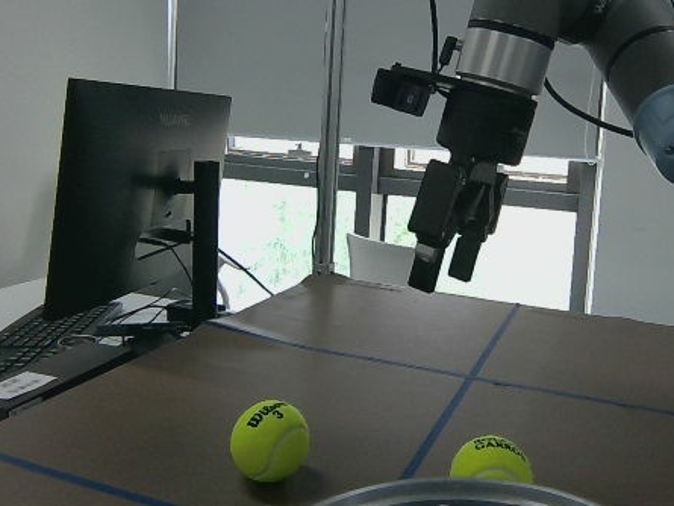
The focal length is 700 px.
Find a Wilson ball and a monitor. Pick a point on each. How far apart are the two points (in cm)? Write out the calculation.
Wilson ball: pixel (271, 434), depth ≈ 59.6 cm
Monitor: pixel (134, 141), depth ≈ 102.9 cm
Gap across the image ≈ 38.7 cm
Depth gap = 102.9 - 59.6 = 43.3 cm
Total distance = √(gap across the image² + depth gap²) = √(38.7² + 43.3²) = 58.1 cm
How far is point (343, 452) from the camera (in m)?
0.680
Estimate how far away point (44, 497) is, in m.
0.567
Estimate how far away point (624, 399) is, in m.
0.859
